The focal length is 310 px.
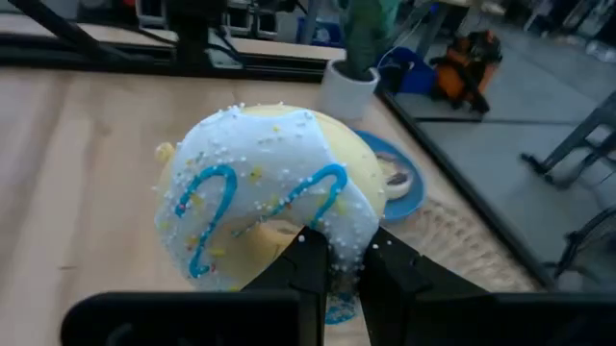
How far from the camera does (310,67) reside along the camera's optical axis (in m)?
0.655

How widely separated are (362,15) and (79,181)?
417mm

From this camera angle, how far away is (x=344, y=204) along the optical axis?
3.25 inches

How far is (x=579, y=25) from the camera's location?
434.7 cm

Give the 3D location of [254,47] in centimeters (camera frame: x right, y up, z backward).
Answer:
(-11.8, 27.3, -66.4)

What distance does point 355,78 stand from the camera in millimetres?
544

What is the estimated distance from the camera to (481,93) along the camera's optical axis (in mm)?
2727

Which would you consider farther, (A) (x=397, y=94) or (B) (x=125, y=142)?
(A) (x=397, y=94)

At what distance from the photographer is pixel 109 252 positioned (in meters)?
0.292

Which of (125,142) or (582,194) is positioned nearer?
(125,142)

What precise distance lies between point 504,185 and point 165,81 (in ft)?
7.414

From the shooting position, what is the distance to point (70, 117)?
16.09 inches

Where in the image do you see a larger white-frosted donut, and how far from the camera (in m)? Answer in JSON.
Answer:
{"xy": [260, 201], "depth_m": 0.085}

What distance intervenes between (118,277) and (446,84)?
2955 mm

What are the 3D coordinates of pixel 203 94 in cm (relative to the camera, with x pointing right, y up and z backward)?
(-17.7, 13.4, -51.9)

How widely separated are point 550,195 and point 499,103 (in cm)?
136.0

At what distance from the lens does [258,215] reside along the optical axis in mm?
87

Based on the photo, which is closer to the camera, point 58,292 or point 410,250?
point 410,250
